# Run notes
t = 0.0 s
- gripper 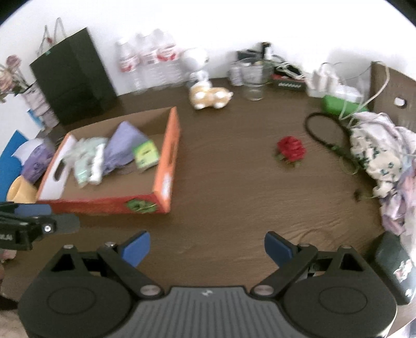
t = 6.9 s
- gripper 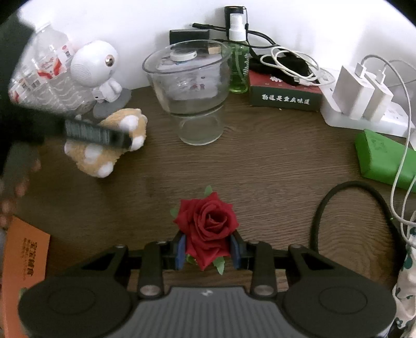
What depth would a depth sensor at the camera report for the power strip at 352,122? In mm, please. about 212 mm
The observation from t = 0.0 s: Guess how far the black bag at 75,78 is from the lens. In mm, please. about 449 mm
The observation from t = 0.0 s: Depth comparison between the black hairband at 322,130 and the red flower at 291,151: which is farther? the black hairband
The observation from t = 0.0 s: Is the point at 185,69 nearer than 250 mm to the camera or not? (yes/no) no
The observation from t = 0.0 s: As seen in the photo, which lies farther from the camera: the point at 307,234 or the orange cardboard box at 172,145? the orange cardboard box at 172,145
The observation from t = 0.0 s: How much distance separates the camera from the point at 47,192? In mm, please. about 361 mm
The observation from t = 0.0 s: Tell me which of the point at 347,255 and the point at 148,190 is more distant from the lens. the point at 148,190
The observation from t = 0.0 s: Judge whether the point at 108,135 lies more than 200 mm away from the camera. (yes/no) yes
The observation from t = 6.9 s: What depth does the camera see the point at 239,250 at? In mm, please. about 102 mm
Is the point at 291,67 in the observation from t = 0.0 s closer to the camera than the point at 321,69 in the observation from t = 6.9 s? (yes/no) no
